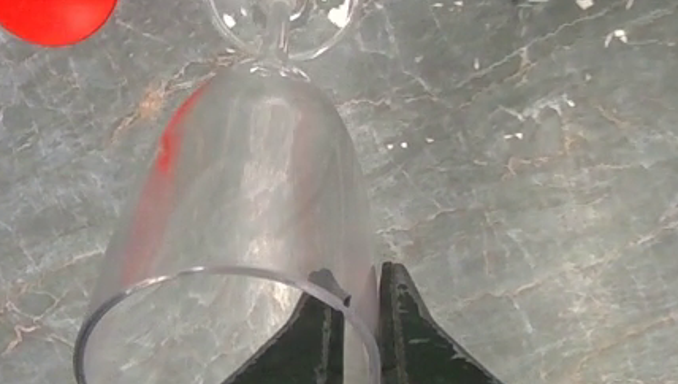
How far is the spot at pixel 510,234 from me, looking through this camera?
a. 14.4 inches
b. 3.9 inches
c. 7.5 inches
a
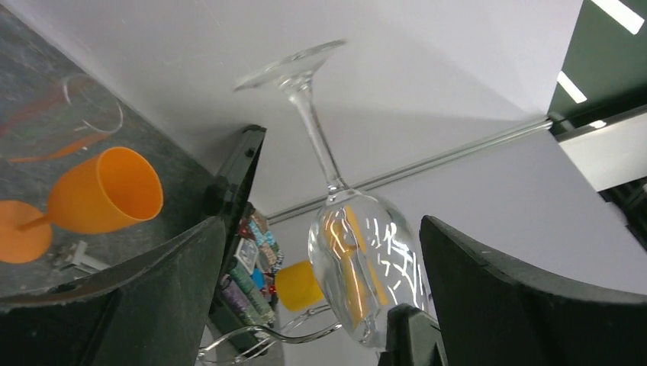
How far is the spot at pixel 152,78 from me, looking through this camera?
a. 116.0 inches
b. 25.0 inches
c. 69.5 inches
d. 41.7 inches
b
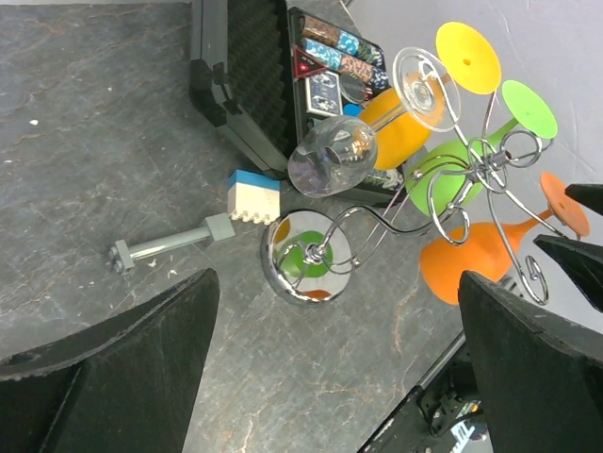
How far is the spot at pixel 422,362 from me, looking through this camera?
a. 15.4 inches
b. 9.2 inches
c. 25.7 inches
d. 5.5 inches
c
